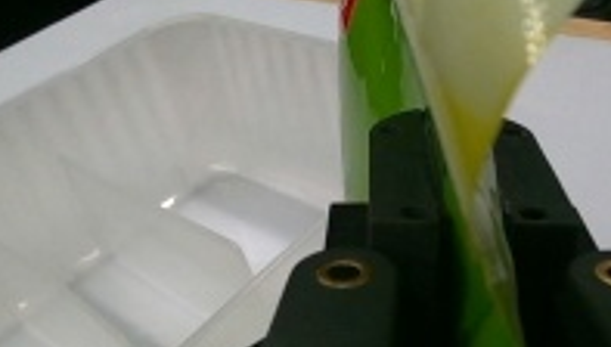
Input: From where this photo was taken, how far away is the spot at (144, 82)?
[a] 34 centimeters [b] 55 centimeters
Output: a
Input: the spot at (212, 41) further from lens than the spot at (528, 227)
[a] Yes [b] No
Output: a
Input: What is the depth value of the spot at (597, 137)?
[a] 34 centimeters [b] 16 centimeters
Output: a
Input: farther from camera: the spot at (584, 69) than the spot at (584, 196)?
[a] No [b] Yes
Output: b
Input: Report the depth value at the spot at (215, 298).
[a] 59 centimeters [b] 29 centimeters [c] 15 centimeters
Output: b
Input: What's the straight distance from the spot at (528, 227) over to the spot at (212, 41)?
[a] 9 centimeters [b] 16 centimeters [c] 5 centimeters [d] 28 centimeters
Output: d
